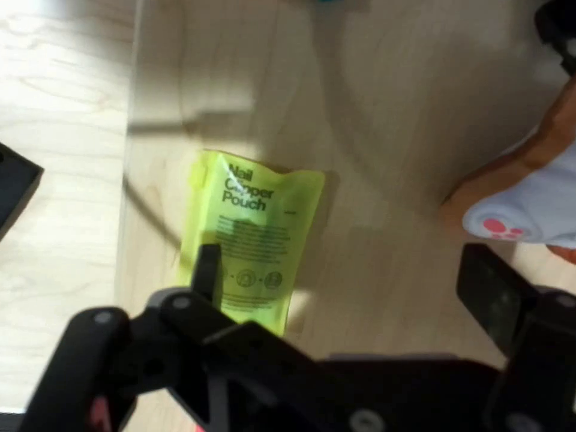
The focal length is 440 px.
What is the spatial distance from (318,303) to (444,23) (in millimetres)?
154

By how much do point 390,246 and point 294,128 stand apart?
8.6 cm

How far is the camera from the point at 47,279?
11.62 inches

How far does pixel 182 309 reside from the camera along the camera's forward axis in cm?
11.0

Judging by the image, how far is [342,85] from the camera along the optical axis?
0.204 m

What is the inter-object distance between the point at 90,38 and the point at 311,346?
0.717 feet

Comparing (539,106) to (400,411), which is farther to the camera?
(539,106)

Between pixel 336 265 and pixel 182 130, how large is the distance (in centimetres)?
10.9

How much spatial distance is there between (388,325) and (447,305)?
0.036 metres

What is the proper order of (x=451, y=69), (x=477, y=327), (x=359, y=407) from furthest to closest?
(x=477, y=327)
(x=451, y=69)
(x=359, y=407)

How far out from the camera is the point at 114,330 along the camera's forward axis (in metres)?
0.100

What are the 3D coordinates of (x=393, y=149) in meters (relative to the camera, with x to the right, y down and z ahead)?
(0.052, -0.033, 0.221)

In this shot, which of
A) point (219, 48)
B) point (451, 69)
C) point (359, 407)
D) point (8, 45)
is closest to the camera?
point (359, 407)

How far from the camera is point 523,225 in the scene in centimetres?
19.8

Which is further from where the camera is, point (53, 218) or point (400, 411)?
point (53, 218)

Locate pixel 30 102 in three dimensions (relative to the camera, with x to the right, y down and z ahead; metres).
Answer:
(-0.151, -0.067, 0.250)

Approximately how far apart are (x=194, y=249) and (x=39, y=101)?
135 millimetres

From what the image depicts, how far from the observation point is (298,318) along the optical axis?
0.253m

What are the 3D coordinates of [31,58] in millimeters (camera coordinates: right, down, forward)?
(-145, -89, 241)

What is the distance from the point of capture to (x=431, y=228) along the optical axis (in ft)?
0.797

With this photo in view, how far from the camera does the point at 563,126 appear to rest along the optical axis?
17.8cm

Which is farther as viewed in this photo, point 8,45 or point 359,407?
point 8,45

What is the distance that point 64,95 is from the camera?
0.825 feet
